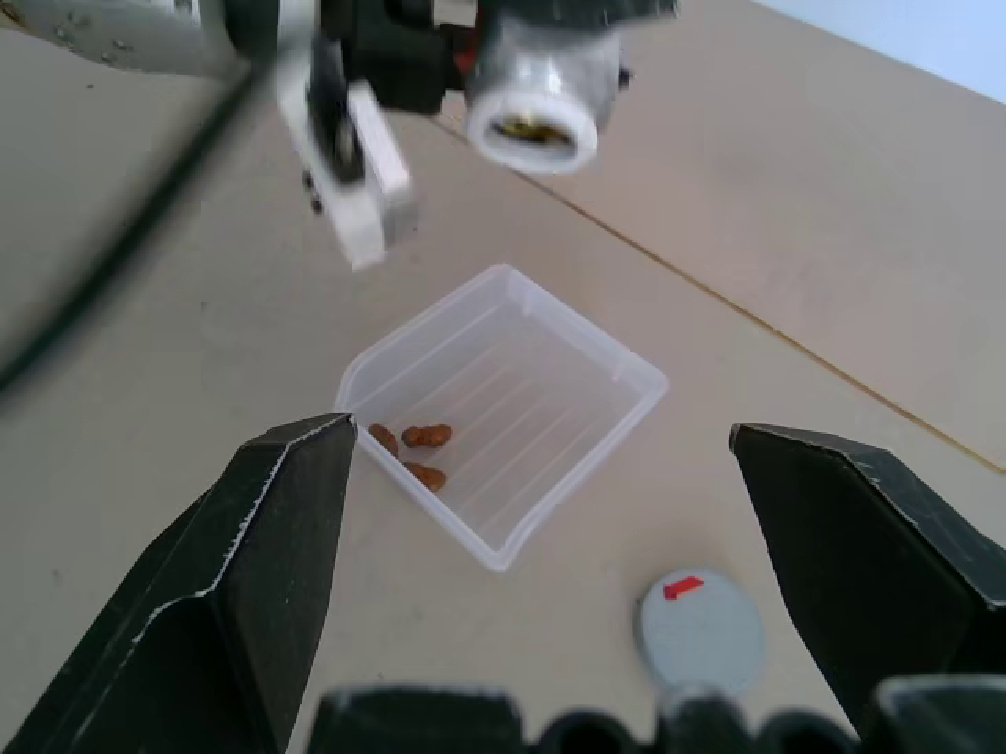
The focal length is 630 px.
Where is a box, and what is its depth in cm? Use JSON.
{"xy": [598, 393], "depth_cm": 30.7}
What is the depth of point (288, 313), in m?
0.324
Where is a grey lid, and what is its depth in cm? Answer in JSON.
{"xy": [701, 632], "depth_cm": 23.6}
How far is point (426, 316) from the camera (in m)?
0.275
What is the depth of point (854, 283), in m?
0.371
